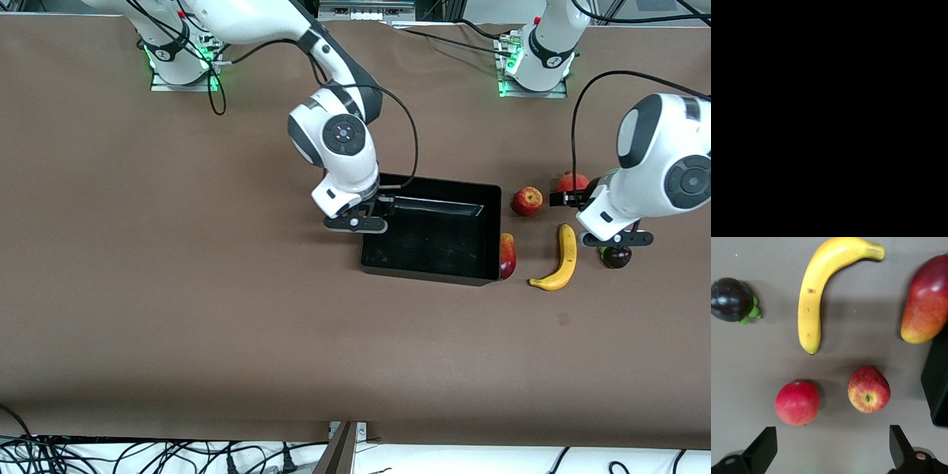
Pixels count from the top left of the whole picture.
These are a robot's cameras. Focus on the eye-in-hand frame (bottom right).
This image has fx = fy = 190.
measured depth of the banana seen at (817, 291) = 0.260 m
the apple seen at (868, 389) width across = 0.067 m
true distance the banana seen at (817, 291) to the apple seen at (868, 389) = 0.162 m
the apple seen at (868, 389) depth estimate = 0.296 m
